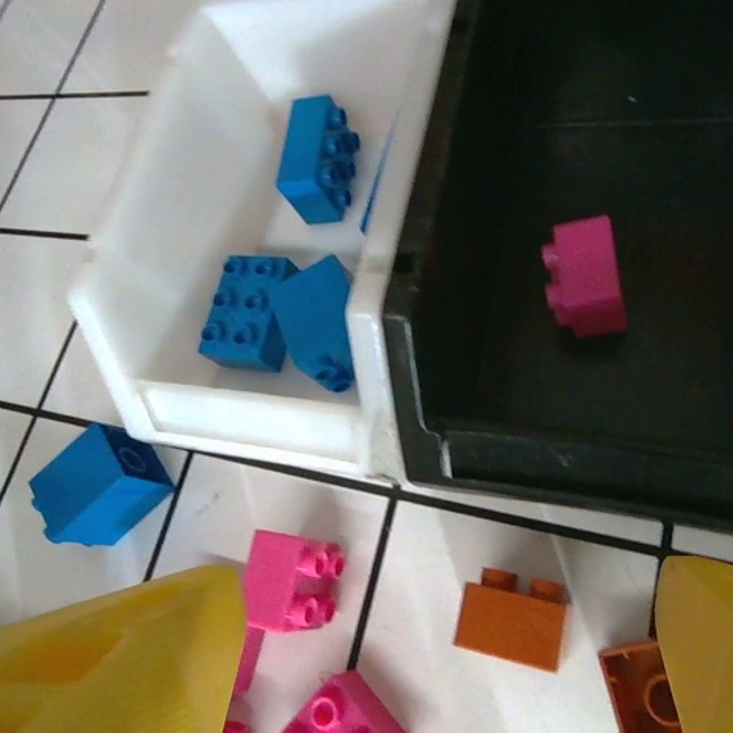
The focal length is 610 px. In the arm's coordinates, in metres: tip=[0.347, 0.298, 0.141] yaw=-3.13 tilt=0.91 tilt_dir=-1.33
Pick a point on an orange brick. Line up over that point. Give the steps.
Orange brick: pixel (513, 619)
Where the gripper would land: (538, 612)
Offset right in the image ≈ -0.007 m
Offset up in the image ≈ -0.002 m
Image right, in the arm's axes = (cos(yaw), sin(yaw)) = (cos(-3.13), sin(-3.13)) = (-1.000, -0.012)
Image up, in the arm's axes = (-sin(yaw), cos(yaw)) = (0.012, -1.000)
Move = offset right · image right + offset up · image up = -0.007 · (-1.000, -0.012) + (-0.002) · (0.012, -1.000) = (0.007, 0.002) m
New position = tip + move = (0.347, 0.298) + (0.007, 0.002) = (0.354, 0.300) m
Length of the move = √(0.007² + 0.002²) = 0.007 m
Lined up already (within 0.02 m)? 0.007 < 0.02, so yes
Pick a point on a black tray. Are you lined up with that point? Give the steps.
Black tray: pixel (587, 464)
Where the gripper would land: (538, 612)
Offset right in the image ≈ 0.019 m
Offset up in the image ≈ 0.041 m
Image right, in the arm's axes = (cos(yaw), sin(yaw)) = (cos(-3.13), sin(-3.13)) = (-1.000, -0.012)
Image up, in the arm's axes = (-sin(yaw), cos(yaw)) = (0.012, -1.000)
Move = offset right · image right + offset up · image up = 0.019 · (-1.000, -0.012) + 0.041 · (0.012, -1.000) = (-0.019, -0.041) m
New position = tip + move = (0.347, 0.298) + (-0.019, -0.041) = (0.328, 0.257) m
Length of the move = √((-0.019)² + (-0.041)²) = 0.045 m
Lined up (within 0.02 m)? 0.045 ≥ 0.02, so no
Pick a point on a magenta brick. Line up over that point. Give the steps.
Magenta brick: pixel (587, 277)
Where the gripper would land: (538, 612)
Offset right in the image ≈ 0.026 m
Offset up in the image ≈ 0.106 m
Image right, in the arm's axes = (cos(yaw), sin(yaw)) = (cos(-3.13), sin(-3.13)) = (-1.000, -0.012)
Image up, in the arm's axes = (-sin(yaw), cos(yaw)) = (0.012, -1.000)
Move = offset right · image right + offset up · image up = 0.026 · (-1.000, -0.012) + 0.106 · (0.012, -1.000) = (-0.025, -0.106) m
New position = tip + move = (0.347, 0.298) + (-0.025, -0.106) = (0.322, 0.192) m
Length of the move = √((-0.025)² + (-0.106)²) = 0.109 m
Lined up already (within 0.02 m)? 0.109 ≥ 0.02, so no
